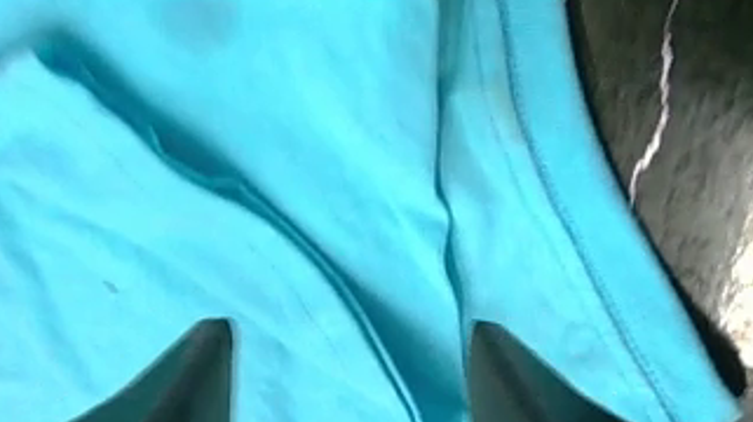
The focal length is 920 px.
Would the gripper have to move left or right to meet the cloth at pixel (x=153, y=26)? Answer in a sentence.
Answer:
Relative to the end effector, the cloth at pixel (x=153, y=26) falls on the left.
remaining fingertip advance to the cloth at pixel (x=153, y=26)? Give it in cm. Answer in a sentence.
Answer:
In the gripper's forward direction, the gap from the tips to the cloth at pixel (x=153, y=26) measures 11.3 centimetres.
